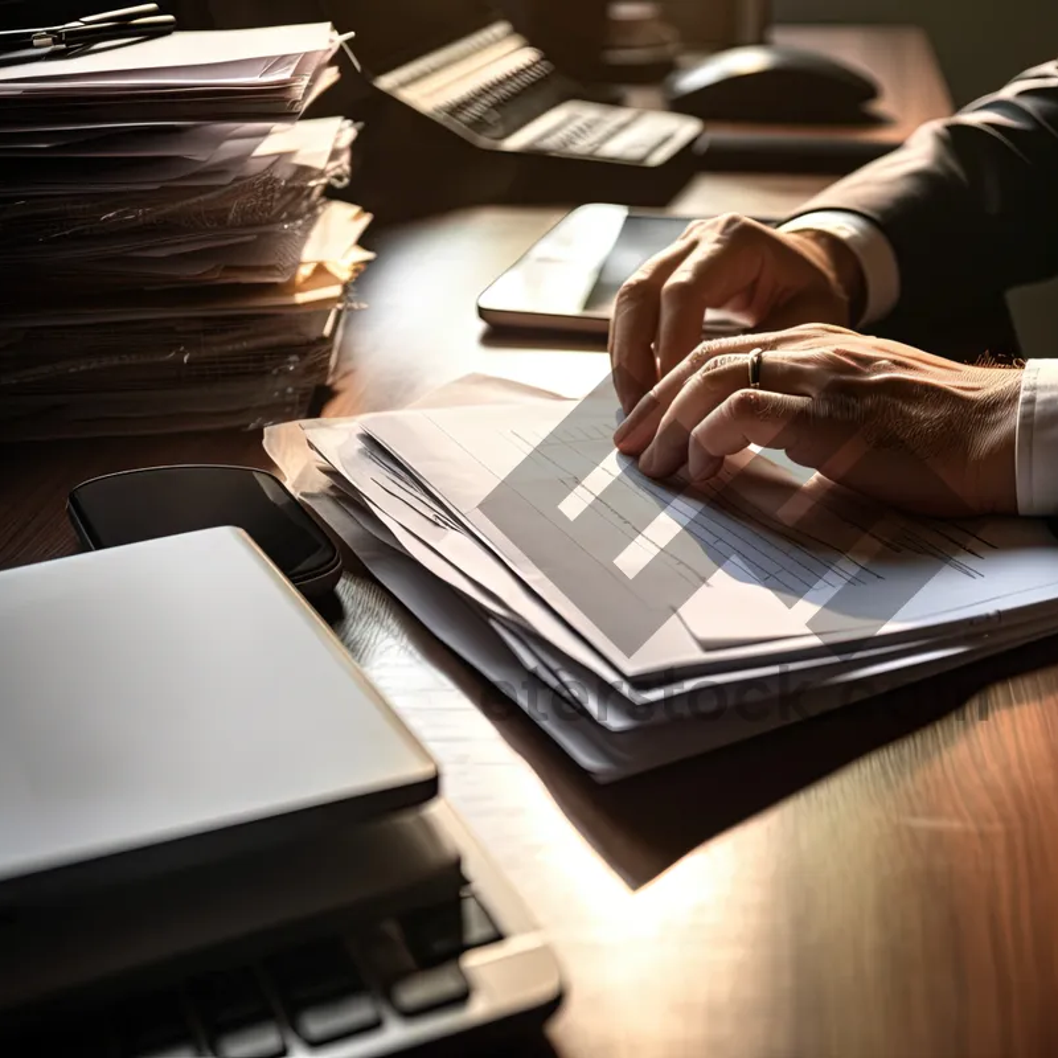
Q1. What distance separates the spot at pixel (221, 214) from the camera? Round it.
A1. Around 87 centimeters.

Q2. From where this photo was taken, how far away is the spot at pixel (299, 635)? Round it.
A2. Around 59 centimeters.

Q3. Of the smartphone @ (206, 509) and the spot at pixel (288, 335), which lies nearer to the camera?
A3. The smartphone @ (206, 509).

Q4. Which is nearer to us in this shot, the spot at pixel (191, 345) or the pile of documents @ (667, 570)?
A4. The pile of documents @ (667, 570).

